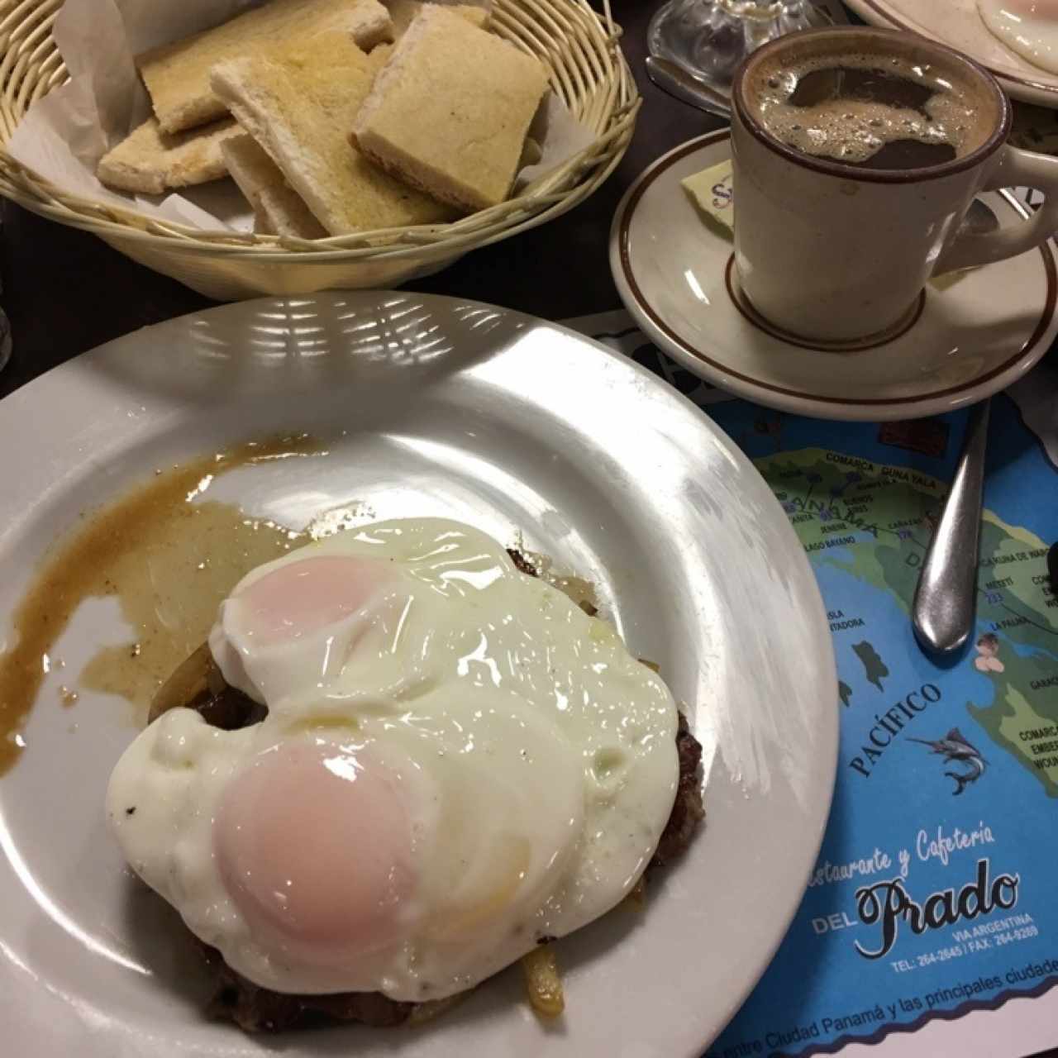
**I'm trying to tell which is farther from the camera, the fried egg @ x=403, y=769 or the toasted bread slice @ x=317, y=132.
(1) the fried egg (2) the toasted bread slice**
(2)

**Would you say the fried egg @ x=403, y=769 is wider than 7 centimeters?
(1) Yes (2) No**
(1)

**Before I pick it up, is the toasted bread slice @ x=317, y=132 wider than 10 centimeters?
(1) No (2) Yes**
(1)

